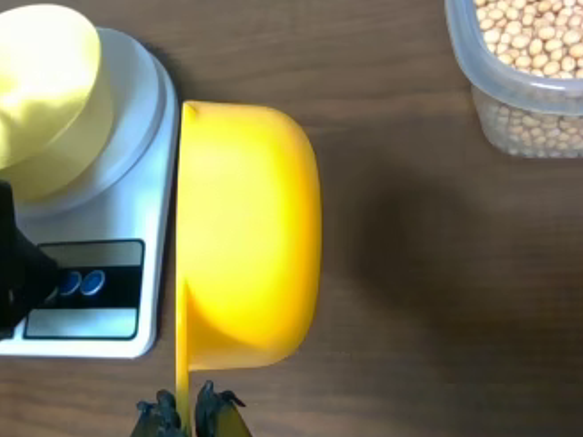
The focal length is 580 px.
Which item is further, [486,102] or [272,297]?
[486,102]

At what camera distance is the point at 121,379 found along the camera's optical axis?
28.7 centimetres

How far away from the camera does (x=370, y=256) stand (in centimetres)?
30.6

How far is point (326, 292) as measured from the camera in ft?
0.981

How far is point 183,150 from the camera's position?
11.4 centimetres

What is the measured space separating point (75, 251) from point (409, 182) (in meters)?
0.185

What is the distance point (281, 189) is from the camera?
115 mm

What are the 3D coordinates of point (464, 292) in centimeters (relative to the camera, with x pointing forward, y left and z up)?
(29.1, -7.9, -3.5)

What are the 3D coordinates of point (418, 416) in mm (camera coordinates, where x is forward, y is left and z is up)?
(264, -54, -87)

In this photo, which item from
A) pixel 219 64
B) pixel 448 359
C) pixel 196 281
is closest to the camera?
pixel 196 281

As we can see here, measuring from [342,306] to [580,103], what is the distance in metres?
0.130

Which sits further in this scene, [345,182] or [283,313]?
[345,182]

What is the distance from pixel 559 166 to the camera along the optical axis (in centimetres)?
31.8

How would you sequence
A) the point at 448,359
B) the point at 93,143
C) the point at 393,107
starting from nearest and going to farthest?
the point at 448,359, the point at 93,143, the point at 393,107

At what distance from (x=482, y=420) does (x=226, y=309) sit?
0.190 meters

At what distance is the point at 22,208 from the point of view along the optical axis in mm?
312

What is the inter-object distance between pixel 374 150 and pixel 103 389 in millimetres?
197

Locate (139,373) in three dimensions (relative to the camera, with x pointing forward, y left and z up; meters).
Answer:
(0.287, 0.078, -0.081)

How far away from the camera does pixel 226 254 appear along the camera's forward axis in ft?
0.359

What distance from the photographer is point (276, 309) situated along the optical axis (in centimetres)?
11.3

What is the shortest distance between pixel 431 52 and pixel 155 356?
239 millimetres

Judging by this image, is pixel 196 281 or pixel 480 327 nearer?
pixel 196 281

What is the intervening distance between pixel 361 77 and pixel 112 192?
0.165 meters
